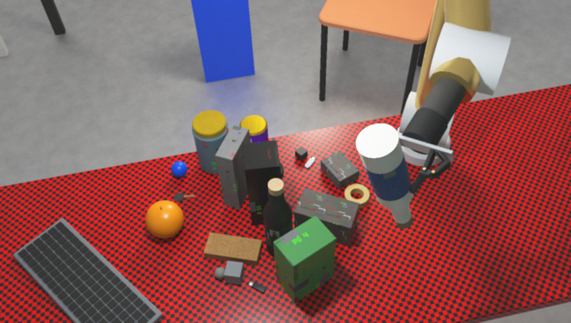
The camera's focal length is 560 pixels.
Q1. What's the depth of the box at pixel (339,169) in this frame (meters)? Roughly is fine. Answer in a sentence.
A1. The box at pixel (339,169) is at a depth of 1.3 meters.

Q2. From this vantage point, how far off is the cube at pixel (233,272) (meters)? Roughly is fine. Answer in a sentence.
A2. The camera sees the cube at pixel (233,272) at a depth of 1.2 meters.

Q3. Range to the ball at pixel (179,169) (meters)? Roughly is fine. Answer in a sentence.
A3. Looking through the camera, the ball at pixel (179,169) is about 1.4 meters away.

Q4. How much distance separates the camera from point (470,287) (meters)? Roughly is fine. Answer in a sentence.
A4. From the viewpoint of this photo, point (470,287) is 1.2 meters away.

